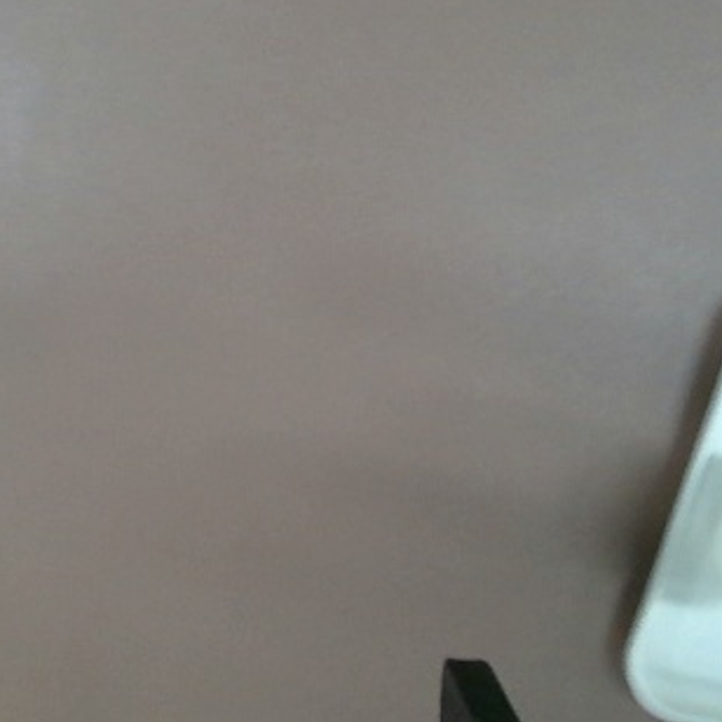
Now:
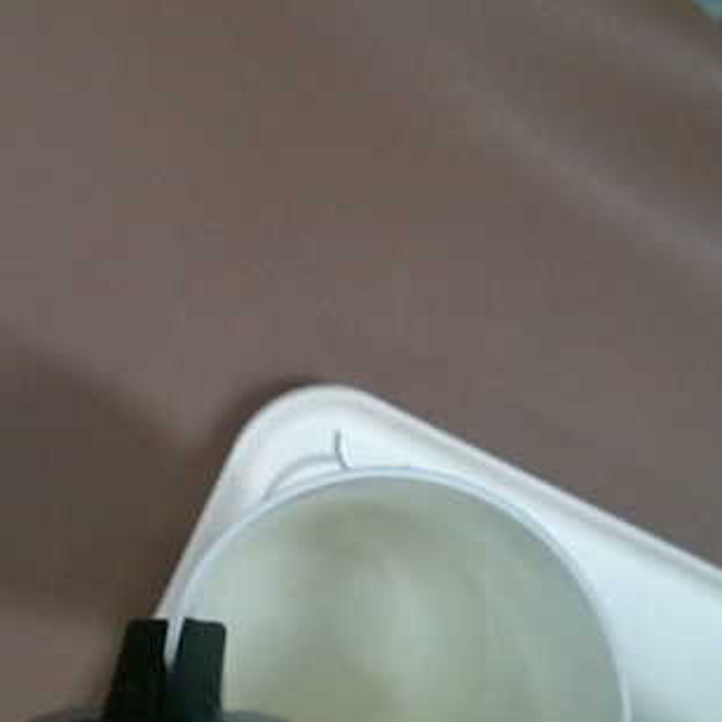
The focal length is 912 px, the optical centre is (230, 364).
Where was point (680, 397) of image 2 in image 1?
out of view
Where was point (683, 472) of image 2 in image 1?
out of view
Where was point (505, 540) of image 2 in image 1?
out of view
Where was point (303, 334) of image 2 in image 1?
out of view
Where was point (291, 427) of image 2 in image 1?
out of view
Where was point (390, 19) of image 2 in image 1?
out of view
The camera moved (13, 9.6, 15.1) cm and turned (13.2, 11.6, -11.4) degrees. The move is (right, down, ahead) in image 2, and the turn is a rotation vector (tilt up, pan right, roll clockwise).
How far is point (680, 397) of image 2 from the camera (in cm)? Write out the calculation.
Same point in image 1: out of view, so can't triangulate
Depth ≈ 31.9 cm
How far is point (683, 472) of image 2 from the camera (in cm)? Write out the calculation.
Same point in image 1: out of view, so can't triangulate
Depth ≈ 31.8 cm
